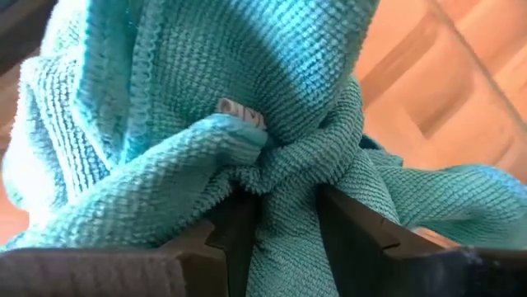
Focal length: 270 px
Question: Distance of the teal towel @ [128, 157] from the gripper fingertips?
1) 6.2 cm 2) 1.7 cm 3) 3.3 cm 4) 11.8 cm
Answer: 1

